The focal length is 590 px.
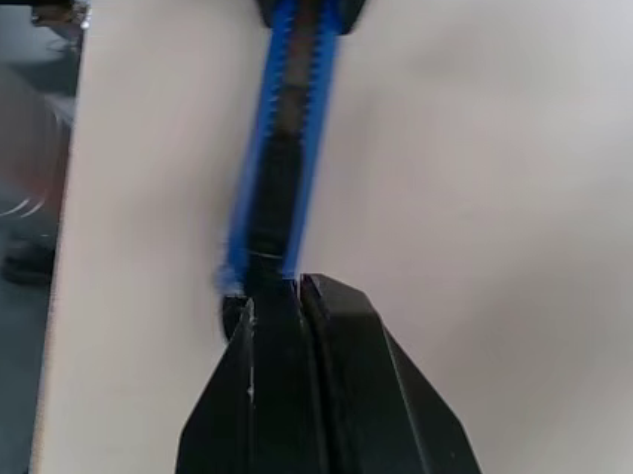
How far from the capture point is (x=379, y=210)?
0.420 ft

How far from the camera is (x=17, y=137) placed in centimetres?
34.5

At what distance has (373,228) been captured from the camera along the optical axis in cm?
12.7

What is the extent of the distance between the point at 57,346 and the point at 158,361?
2.1 centimetres

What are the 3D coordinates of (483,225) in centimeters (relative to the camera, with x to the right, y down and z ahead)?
(3.7, -0.3, 13.4)

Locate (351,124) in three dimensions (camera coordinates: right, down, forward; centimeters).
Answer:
(0.7, -2.5, 13.1)

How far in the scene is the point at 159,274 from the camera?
0.121 metres

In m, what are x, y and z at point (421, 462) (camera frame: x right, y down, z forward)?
(0.011, 0.023, 0.061)

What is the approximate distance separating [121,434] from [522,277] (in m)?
0.092

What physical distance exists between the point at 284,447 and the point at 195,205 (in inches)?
2.88

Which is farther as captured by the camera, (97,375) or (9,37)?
(9,37)

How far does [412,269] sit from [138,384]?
0.061 m

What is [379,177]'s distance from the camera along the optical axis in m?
0.130

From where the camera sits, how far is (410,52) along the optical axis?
139mm

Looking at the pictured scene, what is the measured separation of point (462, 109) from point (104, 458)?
109 millimetres

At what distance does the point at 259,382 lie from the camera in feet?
0.218

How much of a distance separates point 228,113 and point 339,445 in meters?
0.086

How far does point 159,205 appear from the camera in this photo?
12.4 cm

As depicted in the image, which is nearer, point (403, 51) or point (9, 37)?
point (403, 51)

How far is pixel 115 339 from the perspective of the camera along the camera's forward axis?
11.8cm
